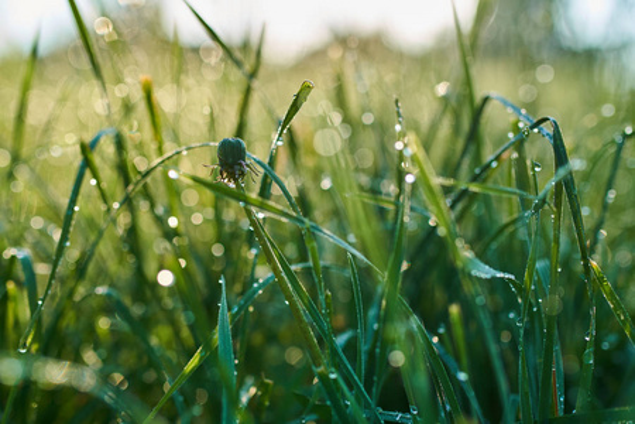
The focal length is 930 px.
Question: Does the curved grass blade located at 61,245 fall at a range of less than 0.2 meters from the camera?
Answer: no

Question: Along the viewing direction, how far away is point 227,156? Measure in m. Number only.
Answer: 0.283

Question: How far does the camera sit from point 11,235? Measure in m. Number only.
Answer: 0.425

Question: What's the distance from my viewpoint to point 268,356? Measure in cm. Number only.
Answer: 45.1

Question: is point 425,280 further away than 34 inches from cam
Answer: no

